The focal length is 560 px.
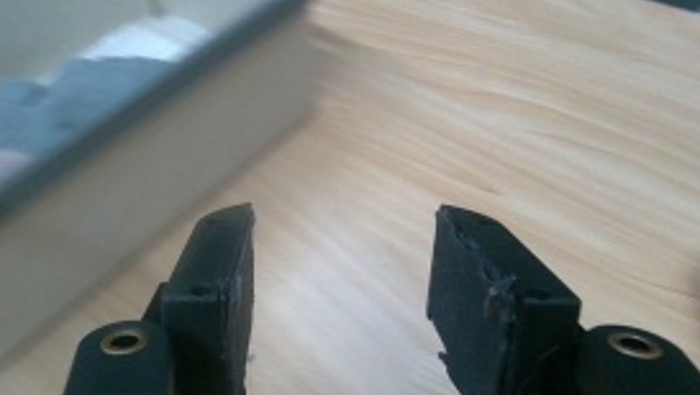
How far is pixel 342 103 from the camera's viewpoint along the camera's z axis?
33.3cm

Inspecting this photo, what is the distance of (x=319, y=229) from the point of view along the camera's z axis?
27.4cm

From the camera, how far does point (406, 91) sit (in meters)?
0.337

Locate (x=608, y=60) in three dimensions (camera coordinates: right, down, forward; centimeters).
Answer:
(14.8, -7.8, 34.3)

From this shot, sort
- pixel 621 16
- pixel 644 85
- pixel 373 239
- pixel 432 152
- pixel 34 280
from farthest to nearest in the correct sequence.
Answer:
pixel 621 16 → pixel 644 85 → pixel 432 152 → pixel 373 239 → pixel 34 280

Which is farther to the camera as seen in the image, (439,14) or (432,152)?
(439,14)

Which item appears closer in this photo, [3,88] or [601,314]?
[601,314]

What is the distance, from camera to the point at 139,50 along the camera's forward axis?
0.376 m

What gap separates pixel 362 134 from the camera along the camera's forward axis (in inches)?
12.42

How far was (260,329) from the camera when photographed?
9.46 inches

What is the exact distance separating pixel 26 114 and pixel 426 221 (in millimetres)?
229

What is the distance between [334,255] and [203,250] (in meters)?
0.182

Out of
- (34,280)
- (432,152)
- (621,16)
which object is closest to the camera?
(34,280)

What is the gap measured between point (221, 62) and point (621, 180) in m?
0.198

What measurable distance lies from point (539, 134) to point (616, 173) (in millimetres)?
42

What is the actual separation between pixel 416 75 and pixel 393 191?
0.092m

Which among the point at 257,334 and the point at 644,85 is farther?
the point at 644,85

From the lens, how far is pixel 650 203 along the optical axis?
0.902 feet

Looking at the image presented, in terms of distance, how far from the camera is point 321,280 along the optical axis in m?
0.255

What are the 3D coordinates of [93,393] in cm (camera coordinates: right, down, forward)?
(-2.8, 2.1, 5.7)

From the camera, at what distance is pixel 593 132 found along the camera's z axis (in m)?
0.307

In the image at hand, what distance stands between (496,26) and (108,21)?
0.262 meters

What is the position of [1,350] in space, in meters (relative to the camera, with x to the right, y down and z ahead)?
(-0.153, 0.067, 0.225)
